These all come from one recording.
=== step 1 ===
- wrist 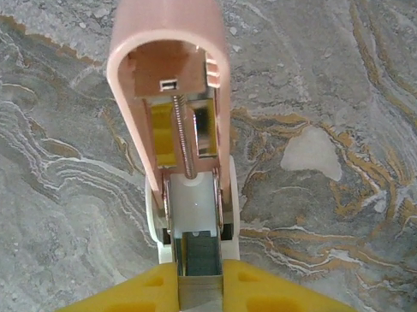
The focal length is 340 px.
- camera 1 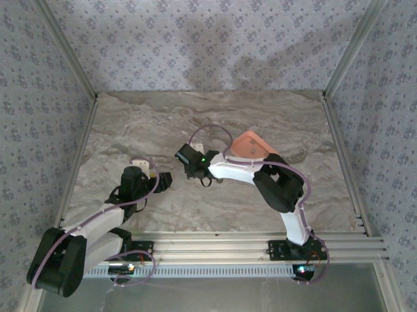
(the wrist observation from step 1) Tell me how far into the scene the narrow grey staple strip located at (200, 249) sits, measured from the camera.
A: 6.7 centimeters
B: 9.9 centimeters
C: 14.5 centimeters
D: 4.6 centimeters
B
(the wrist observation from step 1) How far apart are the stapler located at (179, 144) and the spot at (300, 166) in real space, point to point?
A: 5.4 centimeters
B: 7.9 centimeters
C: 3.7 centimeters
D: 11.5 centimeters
A
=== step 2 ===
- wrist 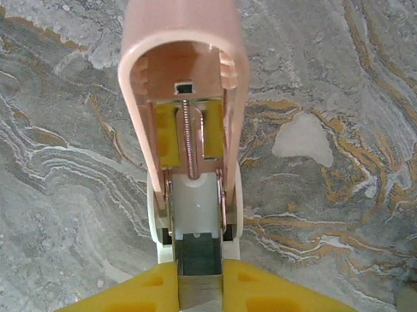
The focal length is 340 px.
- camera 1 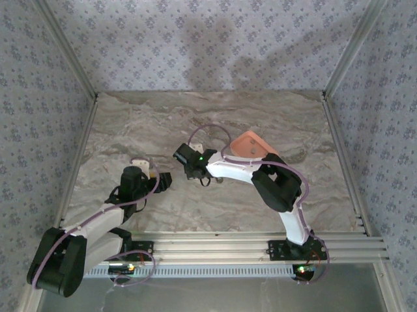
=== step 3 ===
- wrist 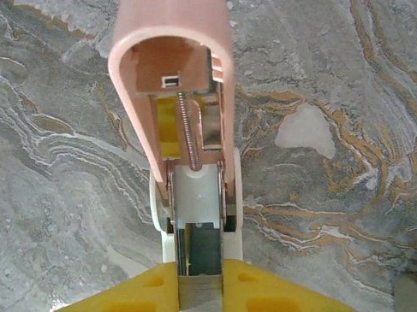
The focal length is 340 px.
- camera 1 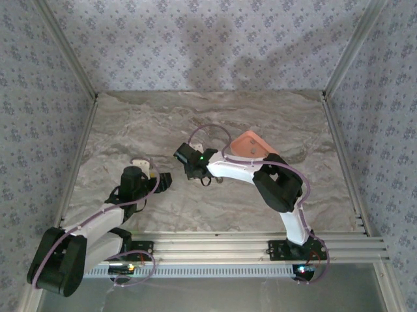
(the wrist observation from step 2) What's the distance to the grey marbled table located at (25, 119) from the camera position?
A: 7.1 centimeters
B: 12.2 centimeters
B
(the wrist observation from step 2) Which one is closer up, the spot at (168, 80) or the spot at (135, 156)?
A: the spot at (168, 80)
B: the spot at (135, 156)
A
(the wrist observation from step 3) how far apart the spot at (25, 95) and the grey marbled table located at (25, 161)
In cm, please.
2.5 centimeters
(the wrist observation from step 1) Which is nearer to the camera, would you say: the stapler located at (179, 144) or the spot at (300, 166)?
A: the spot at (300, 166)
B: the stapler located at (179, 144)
B
